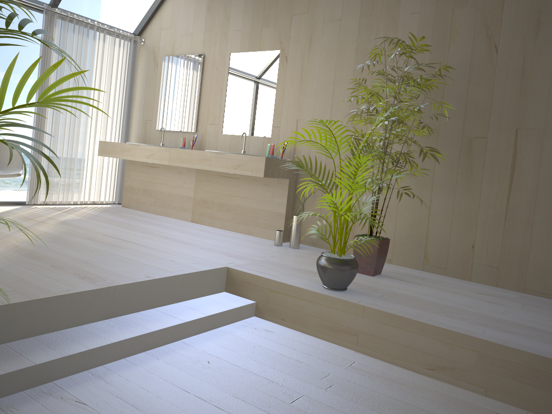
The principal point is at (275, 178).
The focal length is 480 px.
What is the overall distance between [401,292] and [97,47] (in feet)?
14.2

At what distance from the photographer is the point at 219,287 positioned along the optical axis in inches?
125

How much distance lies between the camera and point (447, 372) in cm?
237

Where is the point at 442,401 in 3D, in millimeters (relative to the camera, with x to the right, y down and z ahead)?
(755, 1012, 2167)

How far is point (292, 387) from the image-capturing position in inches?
84.3

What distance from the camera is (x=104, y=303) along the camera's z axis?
8.06ft

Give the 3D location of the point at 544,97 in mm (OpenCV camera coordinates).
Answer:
(1891, -567, 3359)

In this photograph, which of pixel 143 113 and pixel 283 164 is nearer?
pixel 283 164

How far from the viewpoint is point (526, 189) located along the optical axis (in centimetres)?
340

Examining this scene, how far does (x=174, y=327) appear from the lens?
2.50 meters

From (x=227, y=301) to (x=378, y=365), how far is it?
39.7 inches

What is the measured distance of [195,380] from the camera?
6.92 feet

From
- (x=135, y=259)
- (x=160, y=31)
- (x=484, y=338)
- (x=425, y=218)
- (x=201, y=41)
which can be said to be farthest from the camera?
(x=160, y=31)

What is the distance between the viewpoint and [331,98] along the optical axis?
435 cm

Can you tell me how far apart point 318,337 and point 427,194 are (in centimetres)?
161

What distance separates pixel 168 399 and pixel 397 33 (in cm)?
330

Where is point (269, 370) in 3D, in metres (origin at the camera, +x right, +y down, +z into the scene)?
(-0.03, 0.92, 2.30)

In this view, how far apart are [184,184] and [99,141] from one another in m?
1.16

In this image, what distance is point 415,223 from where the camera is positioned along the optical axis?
3.86m

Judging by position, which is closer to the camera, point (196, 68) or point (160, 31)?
point (196, 68)

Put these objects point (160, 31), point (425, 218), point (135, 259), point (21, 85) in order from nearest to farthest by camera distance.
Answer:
point (21, 85)
point (135, 259)
point (425, 218)
point (160, 31)

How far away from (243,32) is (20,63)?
11595 mm

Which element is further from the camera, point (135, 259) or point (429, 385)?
point (135, 259)
